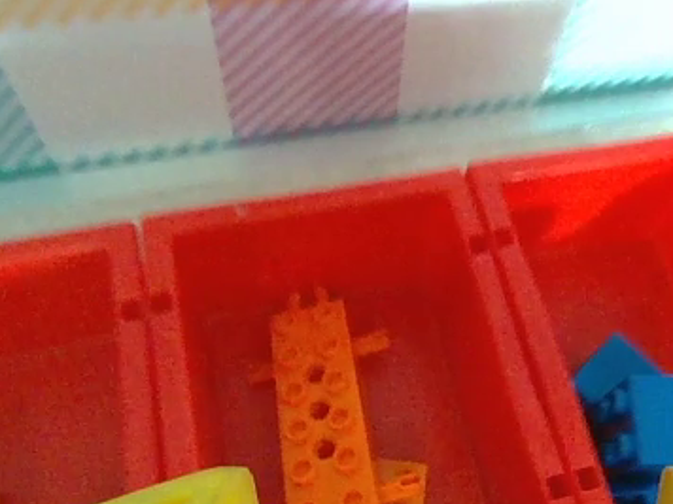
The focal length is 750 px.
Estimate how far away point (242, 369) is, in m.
0.31
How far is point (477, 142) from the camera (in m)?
0.41
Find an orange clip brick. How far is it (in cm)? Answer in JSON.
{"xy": [320, 416], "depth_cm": 28.2}
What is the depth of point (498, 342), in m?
0.26
